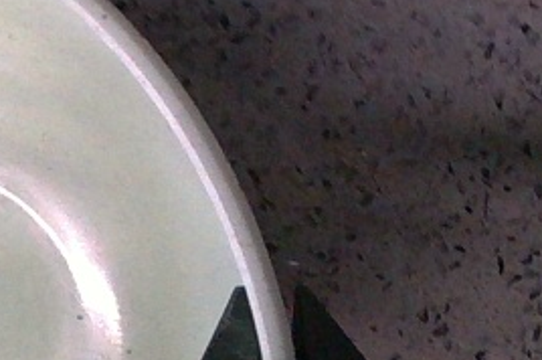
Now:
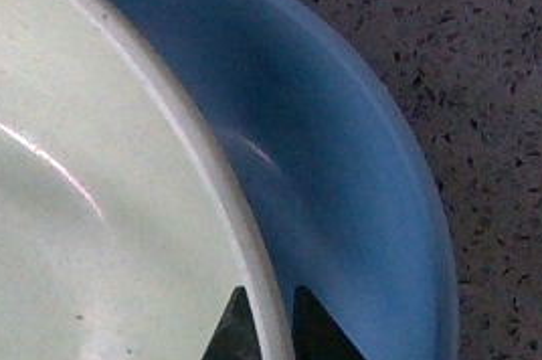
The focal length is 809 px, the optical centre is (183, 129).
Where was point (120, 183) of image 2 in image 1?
moved
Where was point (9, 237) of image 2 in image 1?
moved
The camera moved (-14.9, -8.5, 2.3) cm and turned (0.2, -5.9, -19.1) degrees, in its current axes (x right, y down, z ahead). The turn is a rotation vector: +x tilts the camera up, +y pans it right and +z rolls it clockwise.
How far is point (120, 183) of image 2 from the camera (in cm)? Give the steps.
In image 1: it moved, so can't triangulate
Depth by eye ≈ 12.4 cm
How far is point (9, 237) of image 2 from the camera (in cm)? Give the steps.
In image 1: it moved, so can't triangulate
Depth by eye ≈ 13.8 cm
